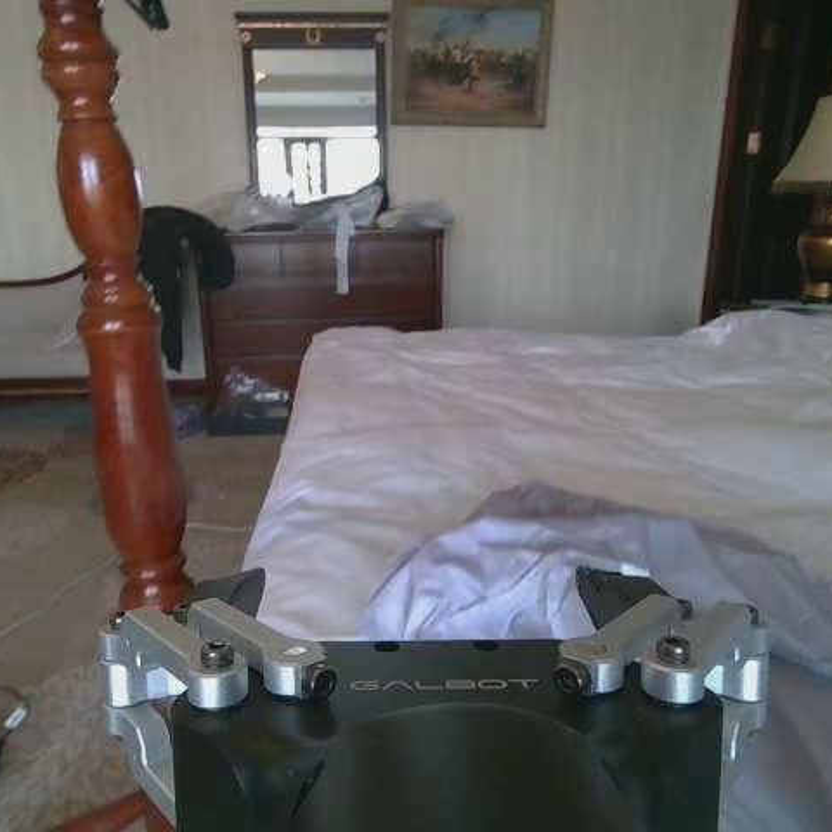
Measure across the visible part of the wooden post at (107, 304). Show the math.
Physical span ≈ 6.6 cm
Edge pixels: (83, 308), (148, 298)
Span in pixels = √((148 − 83)² + (308 − 298)²) = 66 px
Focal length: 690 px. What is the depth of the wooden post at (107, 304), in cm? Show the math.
Distance = focal length × physical span / span in pixels = 690 × 6.6 / 66 = 69.0 cm
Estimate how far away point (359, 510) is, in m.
0.736
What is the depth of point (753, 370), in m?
1.396
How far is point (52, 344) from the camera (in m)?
3.094
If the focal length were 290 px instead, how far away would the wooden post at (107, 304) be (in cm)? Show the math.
Distance = focal length × physical span / span in pixels = 290 × 6.6 / 66 = 29.0 cm
